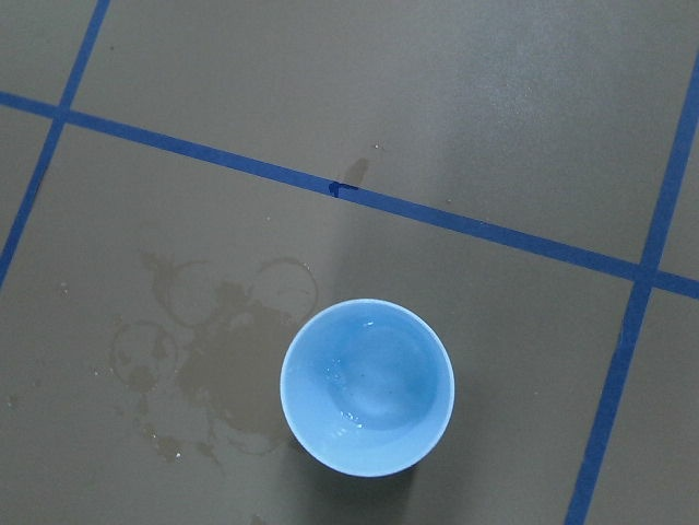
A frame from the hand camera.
The point at (132, 269) has a depth from the camera of 33.9 centimeters.
The point at (369, 171) has a depth from the camera of 32.0 centimeters.
The point at (462, 174) has a depth from the camera of 31.1 centimeters.
The point at (229, 396) has a depth from the camera of 31.8 centimeters.
The point at (389, 465) has a depth from the camera of 22.3 centimeters.
The point at (495, 78) has a depth from the camera of 31.4 centimeters.
Judging by eye, the point at (616, 146) is 29.8 centimeters from the camera.
